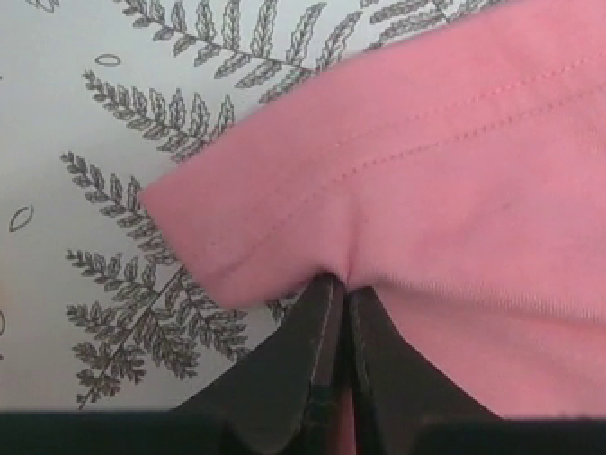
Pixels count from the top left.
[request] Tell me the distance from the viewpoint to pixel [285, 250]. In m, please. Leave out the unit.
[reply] 0.148
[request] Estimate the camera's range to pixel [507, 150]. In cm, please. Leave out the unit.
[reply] 14.6
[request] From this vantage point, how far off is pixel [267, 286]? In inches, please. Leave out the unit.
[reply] 5.9
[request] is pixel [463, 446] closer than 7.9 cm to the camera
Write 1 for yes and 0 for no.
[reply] 1
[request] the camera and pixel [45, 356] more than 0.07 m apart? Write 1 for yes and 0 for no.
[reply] 1
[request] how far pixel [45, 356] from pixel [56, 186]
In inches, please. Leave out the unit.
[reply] 1.5
